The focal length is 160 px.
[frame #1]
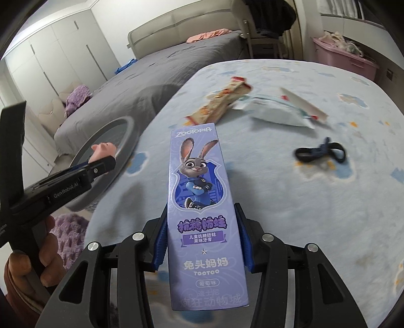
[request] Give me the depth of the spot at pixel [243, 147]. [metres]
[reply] 0.196 meters
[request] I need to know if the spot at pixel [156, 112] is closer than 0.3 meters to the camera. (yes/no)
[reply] No
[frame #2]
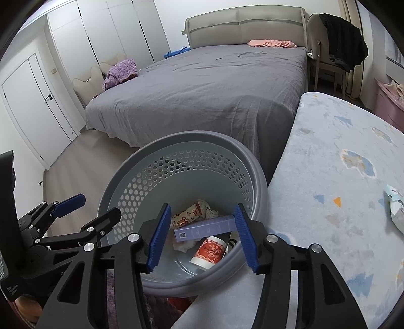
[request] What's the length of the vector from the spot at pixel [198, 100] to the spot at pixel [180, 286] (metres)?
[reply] 0.387 meters
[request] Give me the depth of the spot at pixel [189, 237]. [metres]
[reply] 0.346 meters
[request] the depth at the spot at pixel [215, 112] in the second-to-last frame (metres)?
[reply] 0.232 meters
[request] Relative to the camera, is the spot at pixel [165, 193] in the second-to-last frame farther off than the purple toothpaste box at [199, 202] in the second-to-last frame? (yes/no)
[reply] Yes
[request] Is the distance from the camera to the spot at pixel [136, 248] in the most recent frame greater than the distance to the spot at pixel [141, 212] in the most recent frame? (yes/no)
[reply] No
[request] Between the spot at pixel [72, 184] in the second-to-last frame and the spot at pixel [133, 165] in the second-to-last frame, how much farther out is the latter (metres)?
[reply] 0.151 meters
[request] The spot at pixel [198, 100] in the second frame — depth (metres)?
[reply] 0.371 meters
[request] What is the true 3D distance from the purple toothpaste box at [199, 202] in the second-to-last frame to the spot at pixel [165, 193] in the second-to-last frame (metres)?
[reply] 0.099 meters
